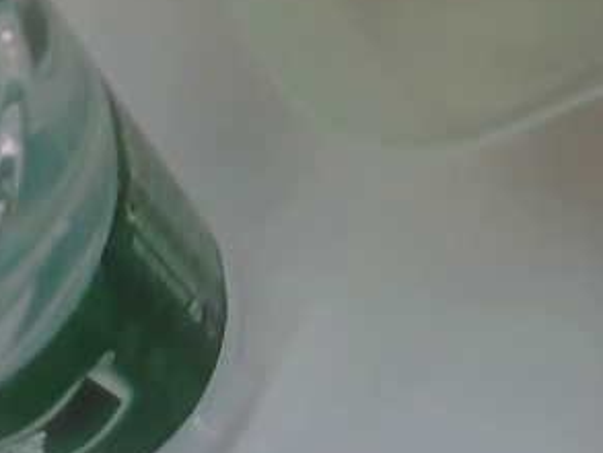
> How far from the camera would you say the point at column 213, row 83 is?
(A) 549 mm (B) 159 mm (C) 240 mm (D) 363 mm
C
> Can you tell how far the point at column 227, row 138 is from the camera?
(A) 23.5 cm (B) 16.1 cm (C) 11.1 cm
A
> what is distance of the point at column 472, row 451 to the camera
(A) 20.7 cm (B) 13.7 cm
A
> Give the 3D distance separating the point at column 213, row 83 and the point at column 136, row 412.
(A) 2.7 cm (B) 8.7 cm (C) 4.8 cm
B
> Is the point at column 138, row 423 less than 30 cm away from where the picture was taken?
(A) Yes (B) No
A
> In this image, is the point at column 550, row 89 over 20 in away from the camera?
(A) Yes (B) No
B
